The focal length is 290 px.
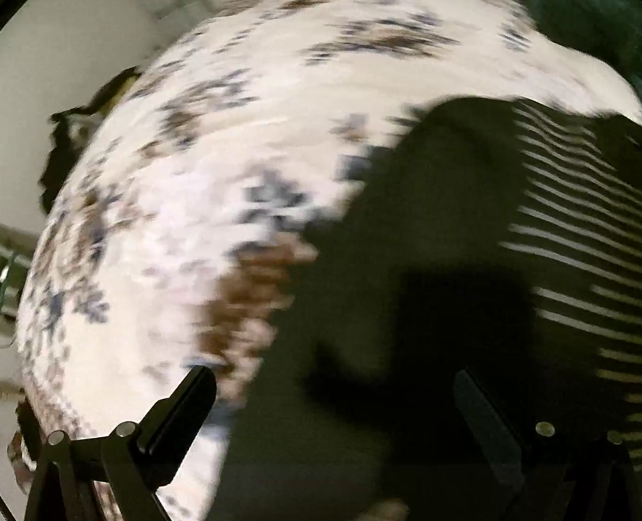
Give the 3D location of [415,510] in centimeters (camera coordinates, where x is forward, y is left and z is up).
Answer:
(14.1, -6.5, -17.6)

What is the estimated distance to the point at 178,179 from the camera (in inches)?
13.02

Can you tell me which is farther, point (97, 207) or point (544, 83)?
point (97, 207)

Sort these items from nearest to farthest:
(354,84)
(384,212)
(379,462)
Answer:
1. (379,462)
2. (384,212)
3. (354,84)

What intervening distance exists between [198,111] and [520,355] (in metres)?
0.504

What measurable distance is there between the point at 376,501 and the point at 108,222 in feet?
1.555

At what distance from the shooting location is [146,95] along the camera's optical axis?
53.4cm

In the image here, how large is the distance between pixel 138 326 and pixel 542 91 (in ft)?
1.833

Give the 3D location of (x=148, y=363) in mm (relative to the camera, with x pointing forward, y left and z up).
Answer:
(246, 176, -101)

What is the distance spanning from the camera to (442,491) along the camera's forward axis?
142mm

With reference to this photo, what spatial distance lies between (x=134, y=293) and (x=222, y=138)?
0.216 m

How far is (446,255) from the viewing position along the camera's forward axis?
0.683ft

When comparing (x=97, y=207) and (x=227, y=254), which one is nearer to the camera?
(x=227, y=254)

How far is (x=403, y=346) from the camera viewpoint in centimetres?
19.2

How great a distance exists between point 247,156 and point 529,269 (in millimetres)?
298

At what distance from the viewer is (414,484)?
15.1 centimetres

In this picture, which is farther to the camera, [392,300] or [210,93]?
[210,93]

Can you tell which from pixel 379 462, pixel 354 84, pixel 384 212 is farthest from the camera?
pixel 354 84

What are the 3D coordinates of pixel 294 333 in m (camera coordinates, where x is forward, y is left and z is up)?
(0.217, 0.020, -0.055)

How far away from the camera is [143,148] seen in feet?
1.326

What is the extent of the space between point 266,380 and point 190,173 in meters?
0.263

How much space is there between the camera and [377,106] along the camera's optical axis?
286 millimetres

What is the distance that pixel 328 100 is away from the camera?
30.8 centimetres
